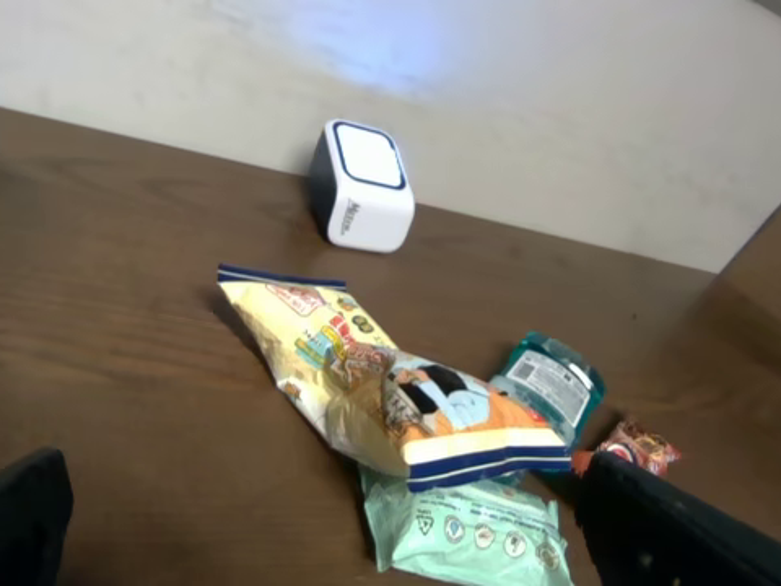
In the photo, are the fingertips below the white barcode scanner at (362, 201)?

Yes.

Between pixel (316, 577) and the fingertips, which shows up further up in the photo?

The fingertips.

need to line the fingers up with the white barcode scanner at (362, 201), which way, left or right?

Right.

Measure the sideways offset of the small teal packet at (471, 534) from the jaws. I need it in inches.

Right 3.0 in.

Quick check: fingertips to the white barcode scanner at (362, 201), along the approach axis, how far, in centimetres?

40.7 cm.

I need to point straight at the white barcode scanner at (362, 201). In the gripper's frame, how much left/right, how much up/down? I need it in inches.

Right 1.5 in, down 2.6 in.

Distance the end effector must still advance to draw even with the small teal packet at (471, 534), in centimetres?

11.2 cm.

